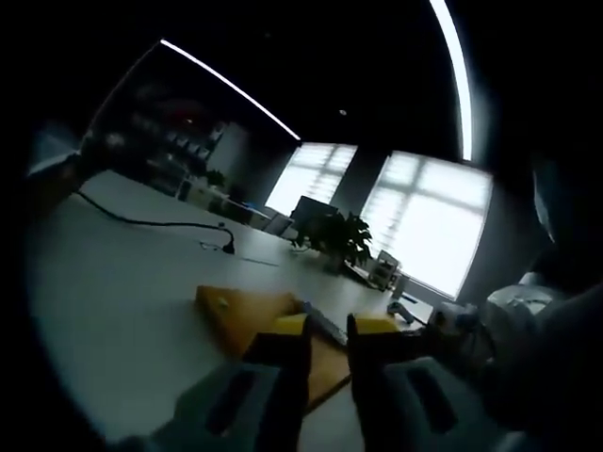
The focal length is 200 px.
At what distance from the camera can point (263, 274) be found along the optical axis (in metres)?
0.541

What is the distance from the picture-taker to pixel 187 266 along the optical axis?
1.055 feet

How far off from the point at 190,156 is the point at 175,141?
599 millimetres

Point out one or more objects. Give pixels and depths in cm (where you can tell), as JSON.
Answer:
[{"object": "board", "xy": [236, 311], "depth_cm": 24.3}, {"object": "dim tube", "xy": [322, 325]}]

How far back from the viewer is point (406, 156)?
10.108ft

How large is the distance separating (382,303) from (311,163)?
12.952 feet

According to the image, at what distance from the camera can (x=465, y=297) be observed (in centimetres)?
191.8

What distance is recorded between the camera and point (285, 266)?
754mm

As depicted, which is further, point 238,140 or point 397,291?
point 238,140

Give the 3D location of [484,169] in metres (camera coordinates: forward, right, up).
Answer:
(2.184, 2.541, 0.961)

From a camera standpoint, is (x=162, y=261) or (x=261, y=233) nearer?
(x=162, y=261)

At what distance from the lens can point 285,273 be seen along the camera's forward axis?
664 millimetres

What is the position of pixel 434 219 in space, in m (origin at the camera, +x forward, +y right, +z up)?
(2.526, 1.641, 0.172)

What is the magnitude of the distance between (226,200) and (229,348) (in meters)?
3.242

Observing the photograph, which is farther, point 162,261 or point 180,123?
point 180,123

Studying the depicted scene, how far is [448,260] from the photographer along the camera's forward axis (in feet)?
7.364

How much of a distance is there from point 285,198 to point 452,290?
3.808 metres

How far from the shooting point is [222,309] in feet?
0.745
